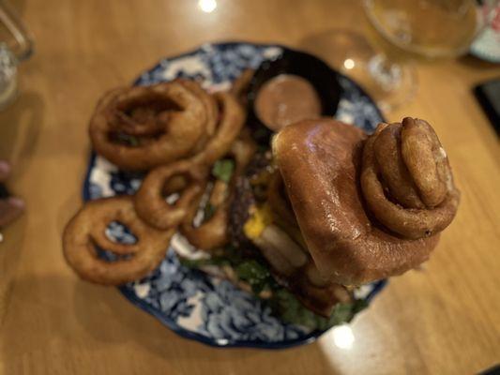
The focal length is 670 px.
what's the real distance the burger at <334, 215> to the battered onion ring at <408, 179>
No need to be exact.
50 millimetres
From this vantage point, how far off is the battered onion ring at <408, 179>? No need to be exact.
382 millimetres
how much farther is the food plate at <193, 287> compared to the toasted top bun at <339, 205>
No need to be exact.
120 millimetres
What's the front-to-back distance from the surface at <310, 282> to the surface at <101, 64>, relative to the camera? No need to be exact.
149 millimetres
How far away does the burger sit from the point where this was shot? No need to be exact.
406 millimetres
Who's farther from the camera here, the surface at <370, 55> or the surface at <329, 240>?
the surface at <370, 55>
